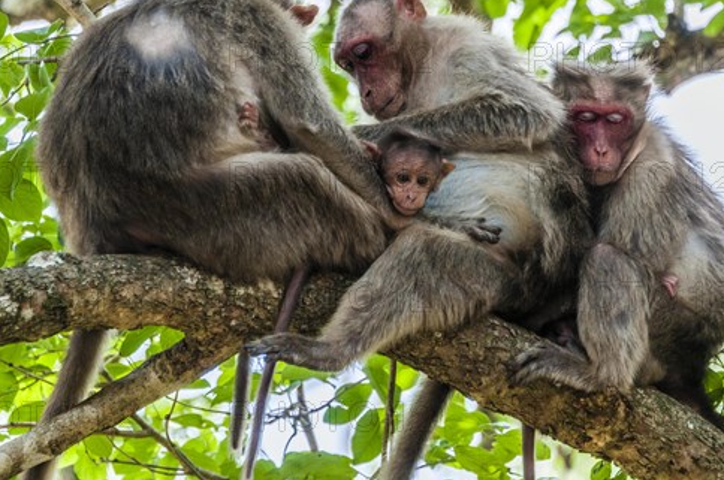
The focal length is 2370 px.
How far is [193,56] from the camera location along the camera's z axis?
9450mm

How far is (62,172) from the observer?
31.4ft

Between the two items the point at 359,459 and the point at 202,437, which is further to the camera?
the point at 202,437

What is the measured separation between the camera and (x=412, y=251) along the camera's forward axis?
9601mm

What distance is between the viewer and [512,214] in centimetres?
1034

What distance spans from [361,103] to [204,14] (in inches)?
87.7

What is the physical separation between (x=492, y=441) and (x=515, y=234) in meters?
1.84

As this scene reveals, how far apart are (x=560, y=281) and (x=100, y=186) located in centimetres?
219

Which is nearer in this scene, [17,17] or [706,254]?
[706,254]

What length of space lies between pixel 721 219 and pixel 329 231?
2.31 m

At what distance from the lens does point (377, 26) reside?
38.9 ft

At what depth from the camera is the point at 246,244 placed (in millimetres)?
9214

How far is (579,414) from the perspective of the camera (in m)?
9.68

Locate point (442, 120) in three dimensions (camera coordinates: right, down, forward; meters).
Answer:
(0.37, -0.55, 10.81)

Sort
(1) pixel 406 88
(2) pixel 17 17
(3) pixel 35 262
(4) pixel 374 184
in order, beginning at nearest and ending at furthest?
1. (3) pixel 35 262
2. (4) pixel 374 184
3. (1) pixel 406 88
4. (2) pixel 17 17

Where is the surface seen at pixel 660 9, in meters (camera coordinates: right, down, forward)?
(2.17, -1.68, 17.22)

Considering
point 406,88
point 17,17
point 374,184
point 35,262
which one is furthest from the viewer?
point 17,17

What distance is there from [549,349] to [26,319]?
241 centimetres

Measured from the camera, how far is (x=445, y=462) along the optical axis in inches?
452

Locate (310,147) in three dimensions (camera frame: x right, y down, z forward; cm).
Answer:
(-21, -38, 972)

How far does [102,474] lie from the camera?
1175 cm

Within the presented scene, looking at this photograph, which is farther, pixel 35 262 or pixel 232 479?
pixel 232 479

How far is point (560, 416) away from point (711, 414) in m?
0.96
